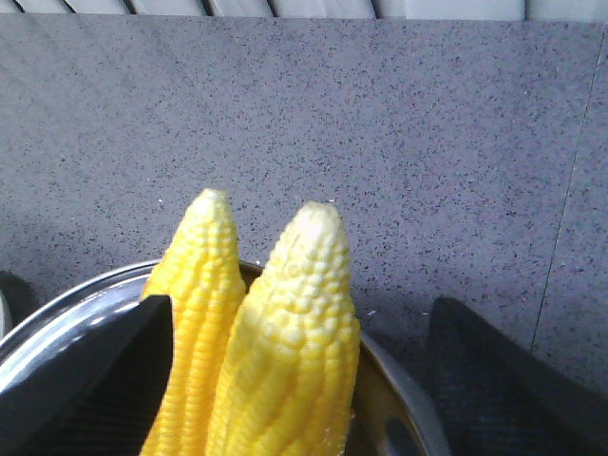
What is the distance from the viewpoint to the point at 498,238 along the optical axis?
318 mm

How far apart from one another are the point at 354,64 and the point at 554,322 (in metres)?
0.281

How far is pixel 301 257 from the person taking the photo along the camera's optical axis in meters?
0.136

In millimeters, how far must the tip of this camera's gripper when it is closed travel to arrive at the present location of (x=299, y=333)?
18

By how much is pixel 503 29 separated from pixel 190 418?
1.284ft

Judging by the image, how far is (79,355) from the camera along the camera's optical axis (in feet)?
0.280

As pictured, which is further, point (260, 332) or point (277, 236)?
point (277, 236)

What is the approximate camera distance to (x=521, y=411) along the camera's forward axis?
7.7 centimetres

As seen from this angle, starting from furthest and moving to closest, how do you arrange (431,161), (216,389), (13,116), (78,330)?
(13,116) → (431,161) → (78,330) → (216,389)

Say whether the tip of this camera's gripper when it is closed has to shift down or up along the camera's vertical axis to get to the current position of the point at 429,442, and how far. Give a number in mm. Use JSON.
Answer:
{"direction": "down", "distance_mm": 42}

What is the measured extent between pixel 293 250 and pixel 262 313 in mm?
22

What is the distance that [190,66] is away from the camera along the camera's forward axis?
522mm

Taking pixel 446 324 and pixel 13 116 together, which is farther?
pixel 13 116

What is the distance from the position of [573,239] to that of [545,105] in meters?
0.113

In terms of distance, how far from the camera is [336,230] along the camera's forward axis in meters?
0.135

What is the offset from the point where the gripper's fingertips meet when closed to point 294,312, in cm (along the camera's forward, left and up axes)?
(1.7, 0.3, 0.1)

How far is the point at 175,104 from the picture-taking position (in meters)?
0.497

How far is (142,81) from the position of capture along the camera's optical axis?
1.757 ft

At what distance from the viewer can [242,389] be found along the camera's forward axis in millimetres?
149

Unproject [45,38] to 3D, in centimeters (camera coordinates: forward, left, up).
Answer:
(65.6, 35.8, 24.3)

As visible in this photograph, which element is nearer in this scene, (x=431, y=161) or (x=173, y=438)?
(x=173, y=438)

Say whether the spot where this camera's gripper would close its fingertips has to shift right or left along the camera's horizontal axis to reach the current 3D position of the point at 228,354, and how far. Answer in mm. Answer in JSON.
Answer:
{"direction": "left", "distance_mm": 25}

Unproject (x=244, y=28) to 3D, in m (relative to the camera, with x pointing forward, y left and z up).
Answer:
(0.526, 0.066, 0.206)

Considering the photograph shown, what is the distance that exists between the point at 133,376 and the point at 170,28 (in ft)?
1.831

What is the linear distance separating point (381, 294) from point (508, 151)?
0.470 ft

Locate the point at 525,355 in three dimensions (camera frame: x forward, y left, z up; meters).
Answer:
(0.090, -0.042, -0.027)

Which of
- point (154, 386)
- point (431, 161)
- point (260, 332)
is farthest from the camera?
point (431, 161)
